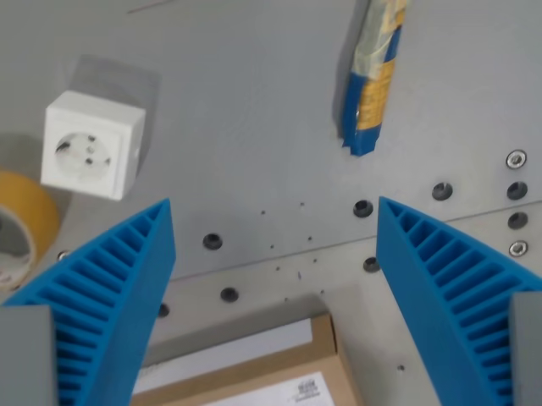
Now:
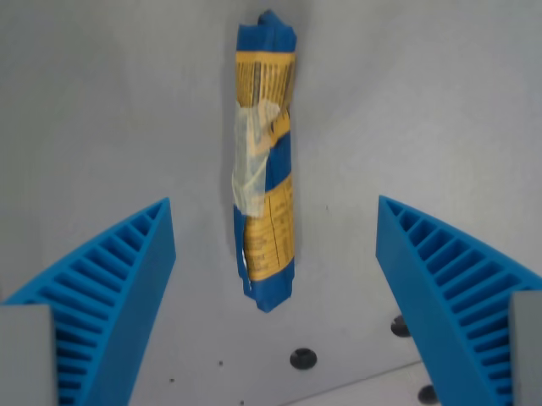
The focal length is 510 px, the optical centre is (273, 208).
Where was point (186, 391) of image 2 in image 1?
[272, 222]
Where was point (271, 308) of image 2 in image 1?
[362, 154]
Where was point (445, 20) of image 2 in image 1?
out of view
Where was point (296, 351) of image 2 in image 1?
[357, 203]
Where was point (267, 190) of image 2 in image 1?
[384, 61]
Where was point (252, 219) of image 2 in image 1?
[370, 80]
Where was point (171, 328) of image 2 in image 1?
[274, 169]
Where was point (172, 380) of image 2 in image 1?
[264, 211]
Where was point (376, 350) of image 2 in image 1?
[417, 209]
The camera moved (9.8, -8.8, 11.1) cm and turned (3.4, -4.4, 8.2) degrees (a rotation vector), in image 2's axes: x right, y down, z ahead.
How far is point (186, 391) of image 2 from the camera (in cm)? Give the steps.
Match in image 1: (272, 222)
Lens distortion: small
Corrected for the turn = (272, 222) rotated by (-3.4, 4.4, -8.2) degrees = (315, 250)
Shift in y = 250 - 391 = -141 px
Pixels from centre = 250 - 208 = 42 px
Depth = (focal length · move down - pixels from centre · move ahead) / shift = (510 · (-8.8) - 42 · 11.1) / (-141) = (-4488 - 466.2) / (-141) = -4954.2 / (-141) = 35.1 cm
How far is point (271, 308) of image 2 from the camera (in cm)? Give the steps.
Match in image 1: (362, 154)
Lens distortion: small
Corrected for the turn = (362, 154) rotated by (-3.4, 4.4, -8.2) degrees = (396, 169)
Shift in y = 169 - 308 = -139 px
Pixels from centre = 169 - 208 = -39 px
Depth = (focal length · move down - pixels from centre · move ahead) / shift = (510 · (-8.8) - (-39) · 11.1) / (-139) = (-4488 - (-432.9)) / (-139) = -4055.1 / (-139) = 29.2 cm
